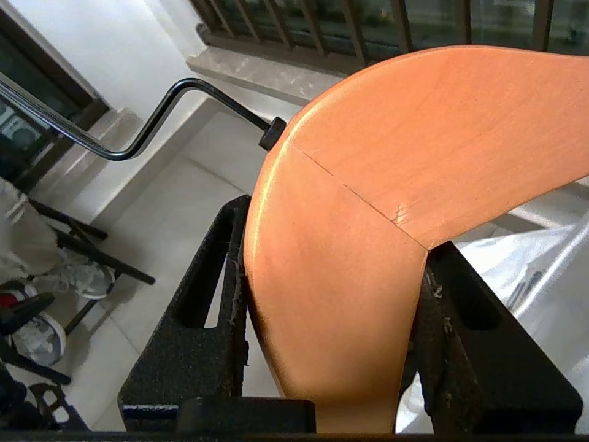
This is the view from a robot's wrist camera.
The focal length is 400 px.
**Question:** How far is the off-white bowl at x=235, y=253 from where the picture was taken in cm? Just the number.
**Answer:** Not in the image

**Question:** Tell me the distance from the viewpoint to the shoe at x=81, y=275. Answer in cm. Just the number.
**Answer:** 116

